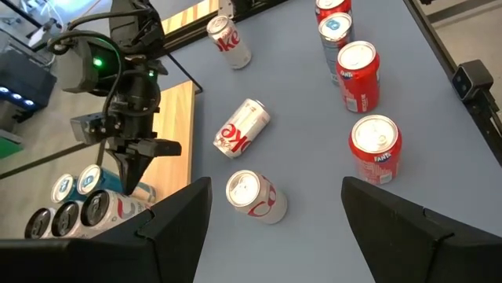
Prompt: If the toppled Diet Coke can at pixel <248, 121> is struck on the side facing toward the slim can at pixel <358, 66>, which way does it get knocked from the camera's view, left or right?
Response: Left.

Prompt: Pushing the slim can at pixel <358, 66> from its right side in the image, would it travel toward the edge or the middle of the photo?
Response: The middle.

